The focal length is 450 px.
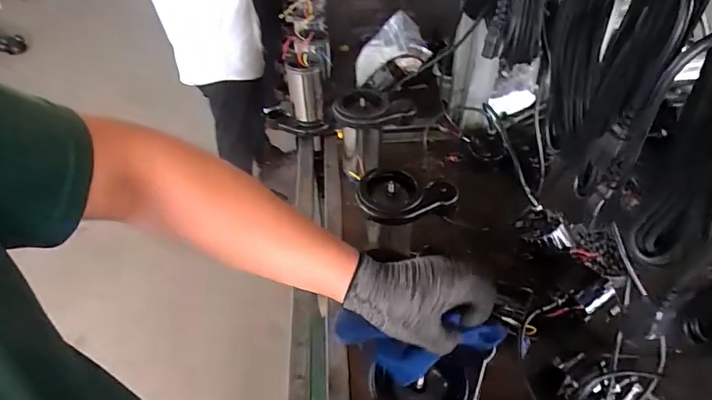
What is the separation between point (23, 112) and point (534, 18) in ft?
2.140

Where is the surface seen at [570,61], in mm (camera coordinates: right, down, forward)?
(253, -163, 535)

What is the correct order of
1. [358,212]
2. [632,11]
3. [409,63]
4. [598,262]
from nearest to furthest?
1. [632,11]
2. [598,262]
3. [358,212]
4. [409,63]

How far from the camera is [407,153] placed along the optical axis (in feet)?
3.704

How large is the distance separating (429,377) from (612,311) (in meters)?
0.382

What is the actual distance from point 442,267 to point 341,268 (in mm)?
103

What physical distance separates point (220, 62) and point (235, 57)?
5.1 centimetres

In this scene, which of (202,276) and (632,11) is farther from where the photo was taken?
(202,276)

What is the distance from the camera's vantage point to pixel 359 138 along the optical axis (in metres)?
1.132

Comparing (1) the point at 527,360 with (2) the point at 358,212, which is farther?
(2) the point at 358,212

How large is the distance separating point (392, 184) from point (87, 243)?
1206mm

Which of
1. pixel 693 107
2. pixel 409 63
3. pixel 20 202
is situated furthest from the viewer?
pixel 409 63

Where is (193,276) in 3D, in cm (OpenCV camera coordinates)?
(-57.5, 26.9, 160.1)

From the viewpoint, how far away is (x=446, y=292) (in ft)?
1.450

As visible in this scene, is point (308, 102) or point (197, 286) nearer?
point (308, 102)

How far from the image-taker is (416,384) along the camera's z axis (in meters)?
0.537

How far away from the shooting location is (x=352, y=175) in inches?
40.01

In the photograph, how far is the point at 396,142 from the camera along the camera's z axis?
1149 mm

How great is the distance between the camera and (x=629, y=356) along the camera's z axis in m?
0.654

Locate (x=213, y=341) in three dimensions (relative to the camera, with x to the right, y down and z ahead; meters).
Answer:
(-0.485, 0.483, 1.544)

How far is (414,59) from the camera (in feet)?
4.110

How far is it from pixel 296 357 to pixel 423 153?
23.17 inches

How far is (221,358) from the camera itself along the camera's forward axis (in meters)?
1.506
